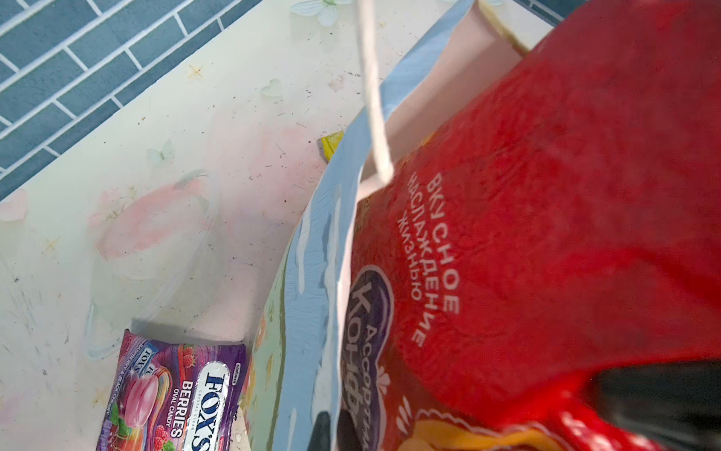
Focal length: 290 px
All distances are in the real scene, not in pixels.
**Length of the straight line joining pixel 44,42 and pixel 263,176?**
They're about 12.4 in apart.

**Can you tell how far pixel 20,39 is from the camera?**
About 13.4 in from the camera.

**Where along the depth axis is pixel 162,208, counting from the camera?**
Around 15.5 in.

**I want to know how far pixel 254,136 is from the camera.**
17.3 in or so.

